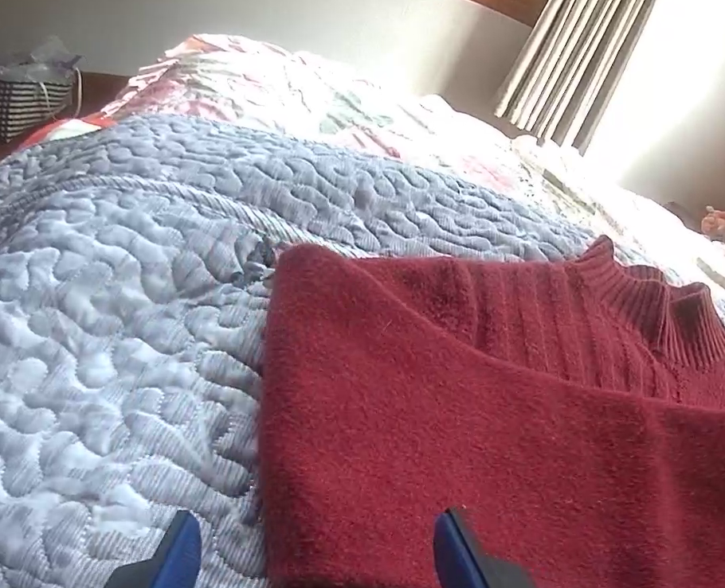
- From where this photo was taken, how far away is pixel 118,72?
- approximately 165.5 cm
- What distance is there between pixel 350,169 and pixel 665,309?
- approximately 25.5 cm
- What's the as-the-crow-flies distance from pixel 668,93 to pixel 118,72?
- approximately 205.6 cm
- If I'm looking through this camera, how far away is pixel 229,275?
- approximately 27.4 cm
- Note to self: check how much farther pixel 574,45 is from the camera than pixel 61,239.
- approximately 111.4 cm
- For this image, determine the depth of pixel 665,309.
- approximately 31.5 cm
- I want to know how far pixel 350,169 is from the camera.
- approximately 35.8 cm
